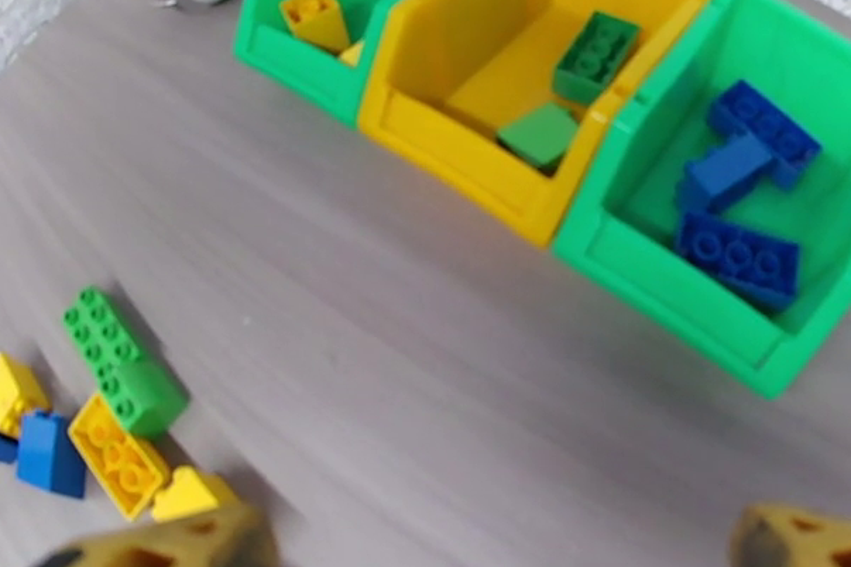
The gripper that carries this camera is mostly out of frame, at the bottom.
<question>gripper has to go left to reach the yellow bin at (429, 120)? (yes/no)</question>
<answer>Yes.</answer>
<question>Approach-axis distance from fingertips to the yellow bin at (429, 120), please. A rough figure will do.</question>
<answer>Still 22 centimeters.</answer>
